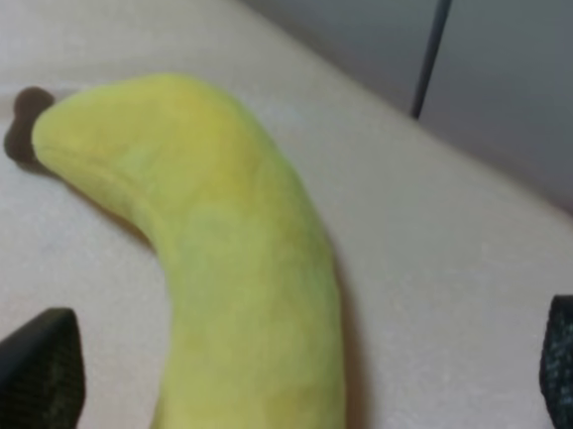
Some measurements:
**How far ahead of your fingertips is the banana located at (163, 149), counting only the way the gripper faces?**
0.05m

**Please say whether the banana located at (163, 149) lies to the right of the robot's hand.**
no

